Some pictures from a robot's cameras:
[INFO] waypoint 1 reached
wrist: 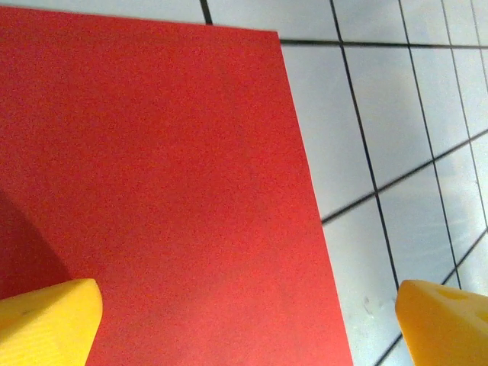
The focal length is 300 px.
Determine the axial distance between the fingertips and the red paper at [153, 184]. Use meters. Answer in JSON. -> {"answer_m": 0.032}
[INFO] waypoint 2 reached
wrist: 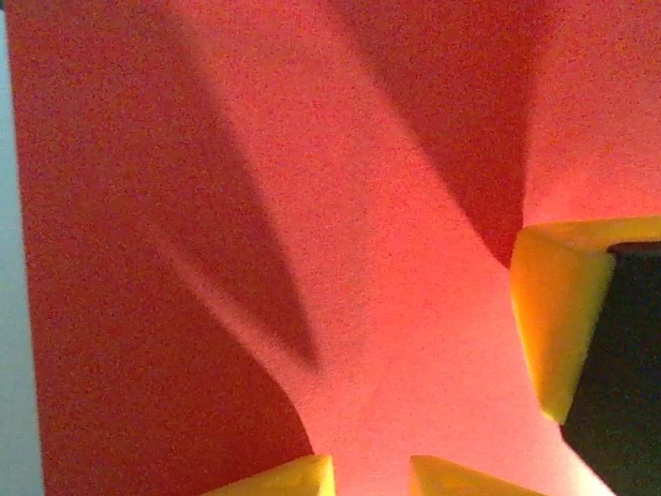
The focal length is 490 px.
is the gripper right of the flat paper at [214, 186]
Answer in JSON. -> {"answer": true}
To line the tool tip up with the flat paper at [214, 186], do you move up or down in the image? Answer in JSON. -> {"answer": "up"}
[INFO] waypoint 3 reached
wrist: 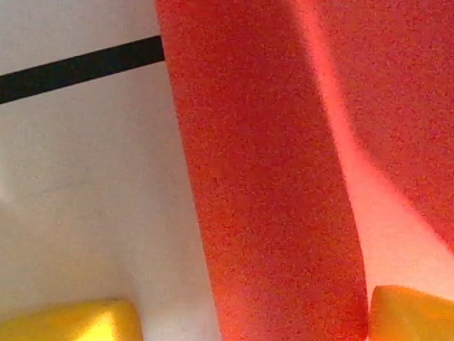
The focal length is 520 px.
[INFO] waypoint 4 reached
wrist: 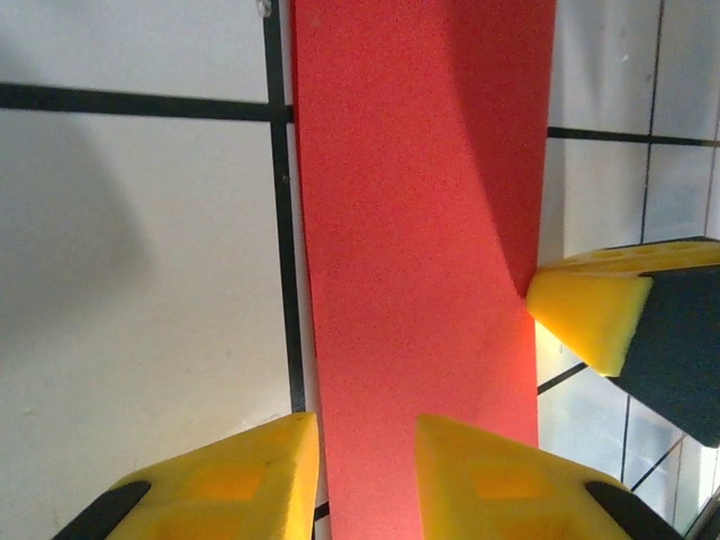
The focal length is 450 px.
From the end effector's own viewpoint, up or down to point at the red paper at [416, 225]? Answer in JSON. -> {"answer": "up"}
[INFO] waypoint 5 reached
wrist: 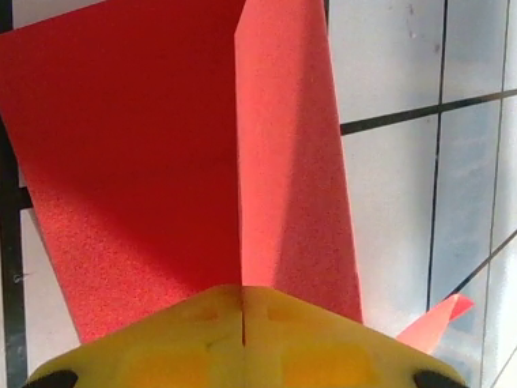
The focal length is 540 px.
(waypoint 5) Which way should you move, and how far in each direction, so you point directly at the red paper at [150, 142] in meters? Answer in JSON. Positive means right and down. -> {"right_m": -0.018, "down_m": -0.018}
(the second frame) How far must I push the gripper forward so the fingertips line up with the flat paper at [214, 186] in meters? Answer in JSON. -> {"answer_m": 0.006}
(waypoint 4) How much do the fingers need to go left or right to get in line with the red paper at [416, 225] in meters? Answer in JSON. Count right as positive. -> {"right_m": 0.015}
